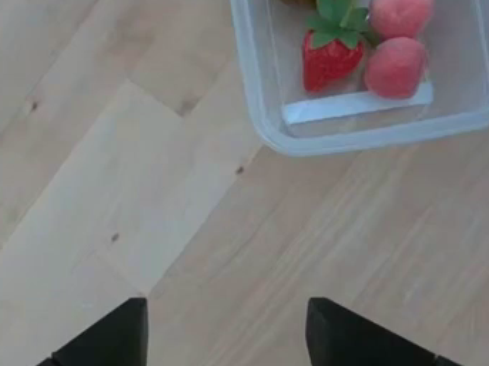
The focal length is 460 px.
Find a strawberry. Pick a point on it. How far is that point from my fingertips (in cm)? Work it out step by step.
Where the fingertips would meet: at (231, 322), depth ≈ 11.0 cm
Strawberry: at (332, 43), depth ≈ 23.3 cm
Ahead = object depth − fingertip depth = 23.3 − 11.0 = 12.3 cm
Right of the fingertips ≈ 6.3 cm
Down from the fingertips ≈ -12.0 cm
Distance = √(ahead² + right² + down²) = √(12.3² + 6.3² + (-12.0)²) = 18.3 cm
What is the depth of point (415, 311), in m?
0.249
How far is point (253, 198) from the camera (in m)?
0.267
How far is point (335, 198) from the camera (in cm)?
25.9
